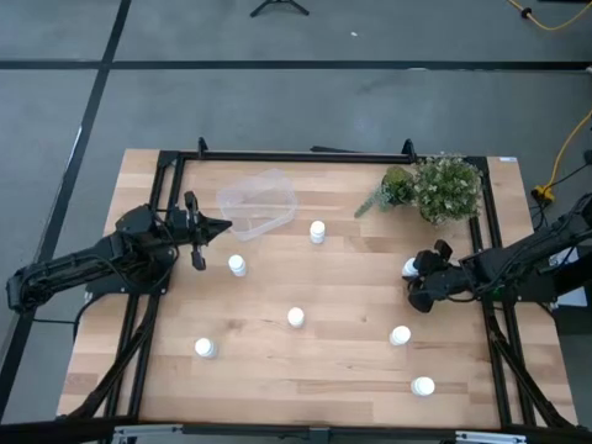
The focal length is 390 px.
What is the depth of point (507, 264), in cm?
81.3
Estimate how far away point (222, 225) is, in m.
0.910
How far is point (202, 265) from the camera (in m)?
0.863
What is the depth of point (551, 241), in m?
0.751
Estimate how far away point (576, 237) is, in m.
0.719
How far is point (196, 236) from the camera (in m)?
0.885
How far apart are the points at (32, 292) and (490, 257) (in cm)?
99.2
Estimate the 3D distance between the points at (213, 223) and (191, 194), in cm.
8.6
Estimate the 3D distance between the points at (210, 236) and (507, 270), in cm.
65.6
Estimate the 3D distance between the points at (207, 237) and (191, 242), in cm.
3.9
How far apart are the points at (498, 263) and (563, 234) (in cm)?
13.4
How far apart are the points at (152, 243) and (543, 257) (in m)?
0.856
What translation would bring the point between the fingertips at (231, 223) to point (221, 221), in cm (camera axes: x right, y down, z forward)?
-2.1, -0.6, -0.9
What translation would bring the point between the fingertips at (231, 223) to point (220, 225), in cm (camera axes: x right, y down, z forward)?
-2.6, 0.3, 0.0
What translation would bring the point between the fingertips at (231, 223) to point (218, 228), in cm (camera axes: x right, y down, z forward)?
-2.5, 1.1, -1.7
